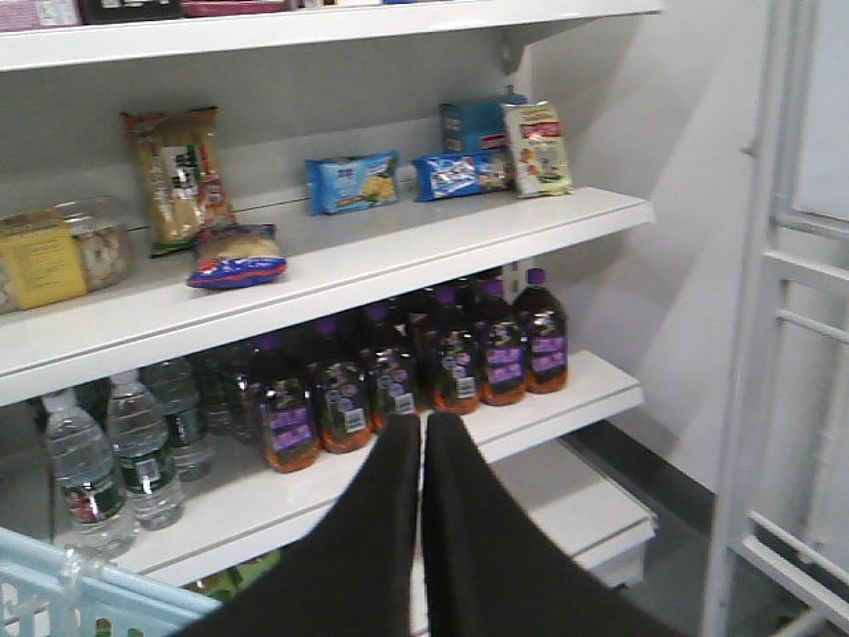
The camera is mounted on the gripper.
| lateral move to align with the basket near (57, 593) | Left: 15.5 cm. |
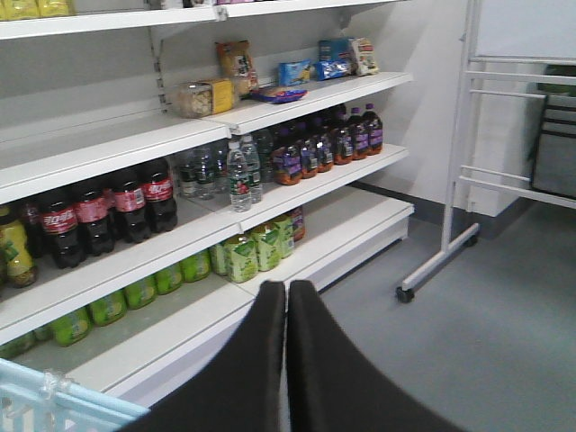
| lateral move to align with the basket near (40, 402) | Left: 15.6 cm. |
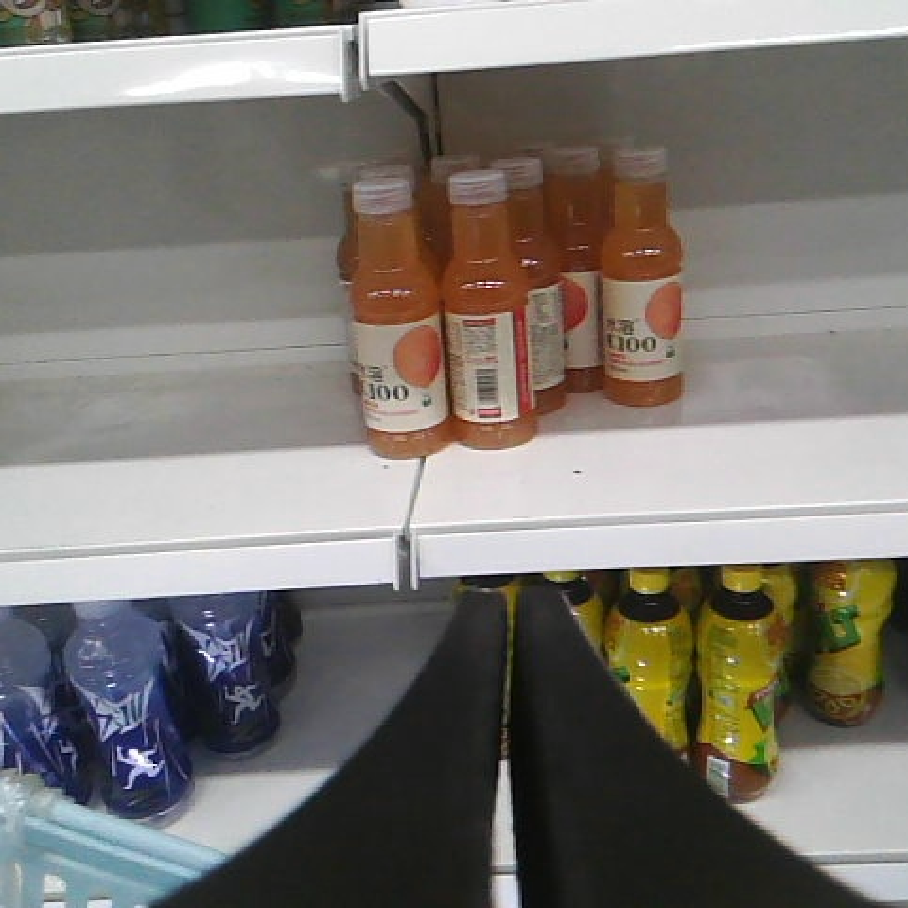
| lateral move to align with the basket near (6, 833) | Left: 16.2 cm. |
